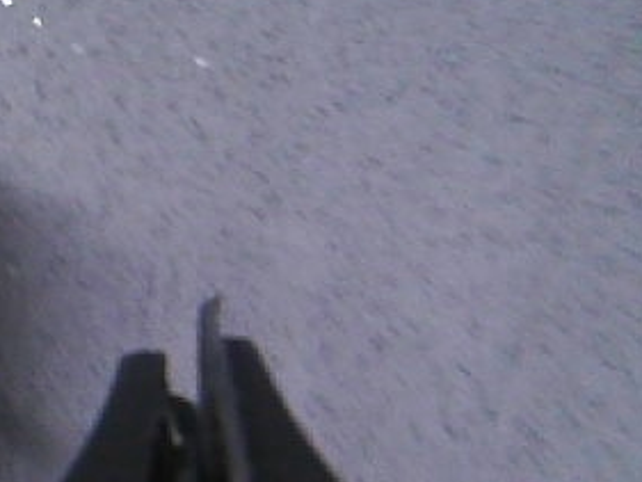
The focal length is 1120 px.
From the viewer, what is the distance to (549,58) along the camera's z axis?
47.4 cm

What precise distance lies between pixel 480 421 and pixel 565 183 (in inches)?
4.12

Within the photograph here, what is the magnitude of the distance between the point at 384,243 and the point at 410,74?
8.3 cm

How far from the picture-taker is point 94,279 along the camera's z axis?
1.325ft

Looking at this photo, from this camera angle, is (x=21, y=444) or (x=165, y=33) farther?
(x=165, y=33)

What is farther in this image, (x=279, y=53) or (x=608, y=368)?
(x=279, y=53)

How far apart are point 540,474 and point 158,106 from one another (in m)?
0.20

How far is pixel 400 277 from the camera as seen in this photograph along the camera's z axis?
16.29 inches

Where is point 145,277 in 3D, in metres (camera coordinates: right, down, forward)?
(-0.063, 0.014, 0.406)

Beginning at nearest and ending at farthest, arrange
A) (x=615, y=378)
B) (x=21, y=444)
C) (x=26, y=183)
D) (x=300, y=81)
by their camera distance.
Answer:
(x=21, y=444) → (x=615, y=378) → (x=26, y=183) → (x=300, y=81)

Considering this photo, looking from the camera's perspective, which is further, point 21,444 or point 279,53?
point 279,53

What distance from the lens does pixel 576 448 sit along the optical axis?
1.260 feet

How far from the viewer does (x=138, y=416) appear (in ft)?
0.32

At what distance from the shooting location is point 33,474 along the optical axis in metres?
0.36

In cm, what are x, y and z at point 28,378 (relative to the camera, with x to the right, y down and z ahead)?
(-9.9, 4.7, 38.1)

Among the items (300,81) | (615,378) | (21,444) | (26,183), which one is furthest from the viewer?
(300,81)

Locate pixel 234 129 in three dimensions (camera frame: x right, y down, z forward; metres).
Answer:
(-0.034, -0.044, 0.445)

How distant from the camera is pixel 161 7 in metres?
0.48

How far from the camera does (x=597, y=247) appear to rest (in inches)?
16.76

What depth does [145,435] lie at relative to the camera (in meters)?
0.09

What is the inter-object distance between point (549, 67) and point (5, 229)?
0.23 meters

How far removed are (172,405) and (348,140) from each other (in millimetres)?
347

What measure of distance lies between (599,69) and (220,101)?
0.505 ft
